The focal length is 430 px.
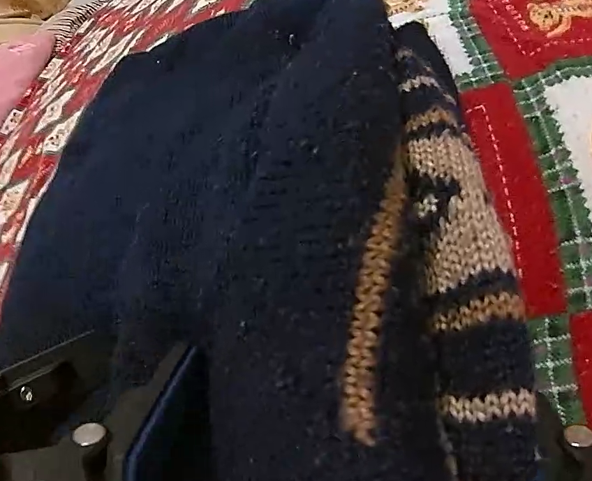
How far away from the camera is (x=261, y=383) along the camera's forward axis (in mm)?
85

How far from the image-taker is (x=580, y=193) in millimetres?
108

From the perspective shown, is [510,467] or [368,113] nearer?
[510,467]

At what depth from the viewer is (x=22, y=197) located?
0.474m

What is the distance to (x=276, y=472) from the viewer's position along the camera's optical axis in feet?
0.245

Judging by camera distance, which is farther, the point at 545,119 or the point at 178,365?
the point at 545,119

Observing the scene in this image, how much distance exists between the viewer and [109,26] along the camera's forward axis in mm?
791

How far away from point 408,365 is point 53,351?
0.376ft

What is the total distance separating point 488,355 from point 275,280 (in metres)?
0.047

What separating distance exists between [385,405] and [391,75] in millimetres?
89

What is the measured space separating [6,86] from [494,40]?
1317mm

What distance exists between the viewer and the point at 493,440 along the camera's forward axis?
6.9 centimetres

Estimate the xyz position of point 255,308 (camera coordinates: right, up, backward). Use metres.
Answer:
(-0.009, -0.015, -0.092)

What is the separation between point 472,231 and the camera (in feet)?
0.292

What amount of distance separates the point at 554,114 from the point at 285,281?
0.368ft

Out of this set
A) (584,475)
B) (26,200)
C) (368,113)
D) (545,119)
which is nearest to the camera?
(584,475)

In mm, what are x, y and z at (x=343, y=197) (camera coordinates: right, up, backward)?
(10, 9, -94)

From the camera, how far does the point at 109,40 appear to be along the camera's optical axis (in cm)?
67.4

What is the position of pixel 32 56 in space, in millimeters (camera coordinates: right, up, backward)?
(-875, 589, -1118)

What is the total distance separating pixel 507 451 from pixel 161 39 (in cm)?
47.7

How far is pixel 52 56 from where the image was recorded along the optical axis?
1.220m

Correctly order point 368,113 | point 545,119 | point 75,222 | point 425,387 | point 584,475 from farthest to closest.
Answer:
point 75,222, point 545,119, point 368,113, point 425,387, point 584,475
